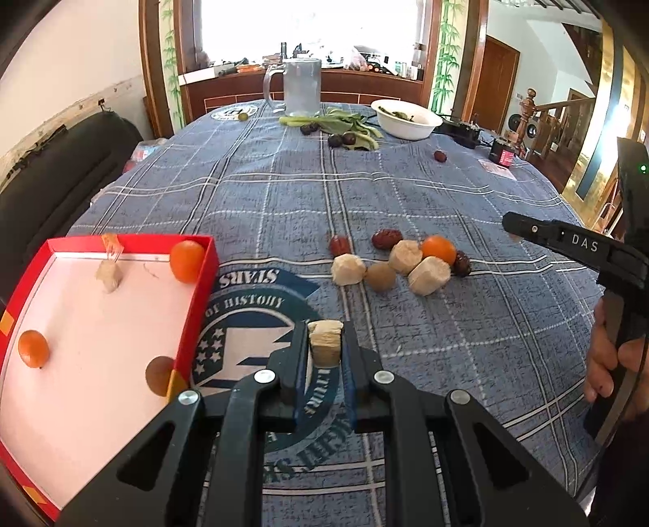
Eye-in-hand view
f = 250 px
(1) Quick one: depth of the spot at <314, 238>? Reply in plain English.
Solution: Maybe 22 cm.
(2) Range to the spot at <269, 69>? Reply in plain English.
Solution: The depth is 38 cm.
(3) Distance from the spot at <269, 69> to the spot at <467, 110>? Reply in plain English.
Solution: Just about 110 cm.
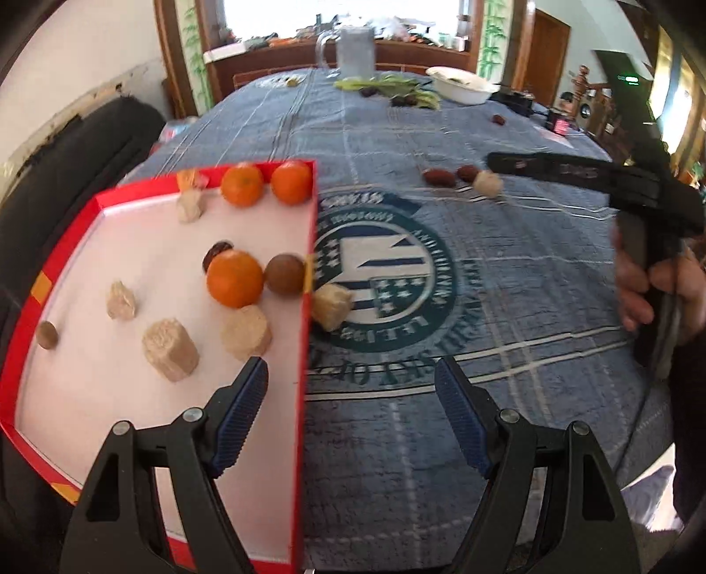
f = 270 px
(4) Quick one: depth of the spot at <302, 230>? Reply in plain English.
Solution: Maybe 19 cm.
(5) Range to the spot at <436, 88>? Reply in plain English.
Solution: The depth is 42 cm.
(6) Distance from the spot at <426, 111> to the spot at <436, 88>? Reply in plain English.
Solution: Just about 15 cm.
